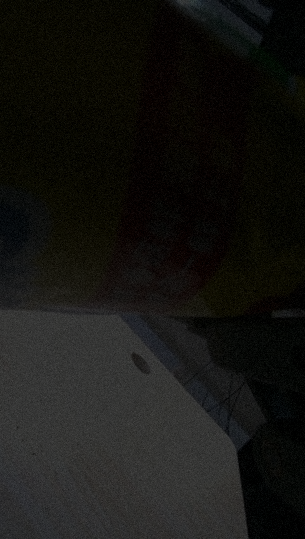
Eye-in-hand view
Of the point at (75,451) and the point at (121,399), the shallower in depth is the point at (75,451).
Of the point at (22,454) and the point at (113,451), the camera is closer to the point at (22,454).
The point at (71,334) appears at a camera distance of 16 in.
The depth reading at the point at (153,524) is 10 in.
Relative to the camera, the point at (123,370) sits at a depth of 17 in.
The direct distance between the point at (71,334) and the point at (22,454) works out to 8 in.
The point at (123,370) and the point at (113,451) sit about 6 in from each other.
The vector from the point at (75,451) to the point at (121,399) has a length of 4 in.
